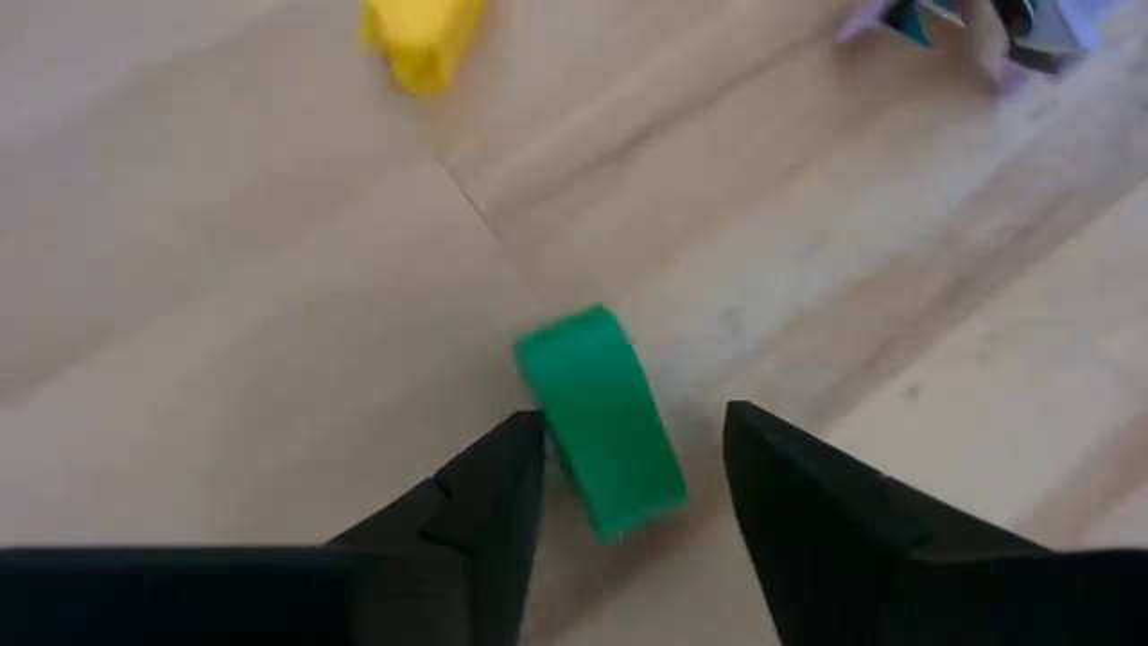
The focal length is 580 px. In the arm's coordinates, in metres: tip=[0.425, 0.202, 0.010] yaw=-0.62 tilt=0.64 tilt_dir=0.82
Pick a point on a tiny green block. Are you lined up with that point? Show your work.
Tiny green block: at (601, 422)
Spot straight below the gripper: (633, 426)
Offset right in the image: about -0.008 m
Offset up in the image: about -0.001 m
Image right, in the arm's axes = (cos(yaw), sin(yaw)) = (cos(-0.62), sin(-0.62)) = (0.814, -0.581)
Image up, in the arm's axes = (-sin(yaw), cos(yaw)) = (0.581, 0.814)
Move = offset right * image right + offset up * image up = -0.008 * (0.814, -0.581) + (-0.001) * (0.581, 0.814) = (-0.007, 0.004) m
New position = tip + move = (0.425, 0.202) + (-0.007, 0.004) = (0.418, 0.206) m
Length of the move = sqrt((-0.007)^2 + 0.004^2) = 0.008 m
Lined up (within 0.02 m)? 0.008 < 0.02, so yes
